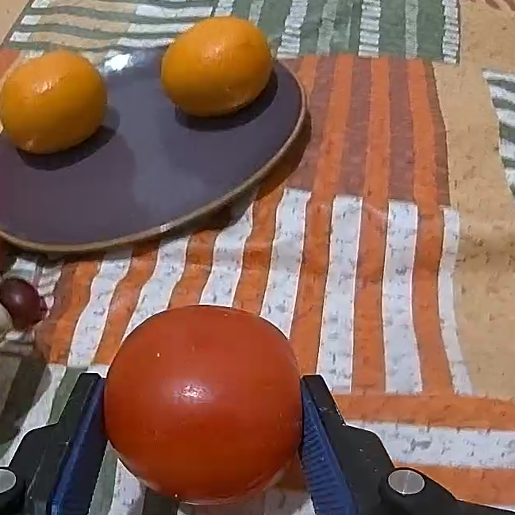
[request] Determine whether the large red tomato at pixel (204, 415) is narrower than 2 centimeters. (yes/no)
[reply] no
[request] Roughly how far is the dark purple plate at pixel (155, 167) from the striped patchwork cloth at pixel (473, 250) in the actual scene (centimetres)? Leave out the unit.
[reply] 16.6
[request] Let me know the depth of the large red tomato at pixel (204, 415). Report lengths in centimetres. Leave out the unit.
[reply] 9.3
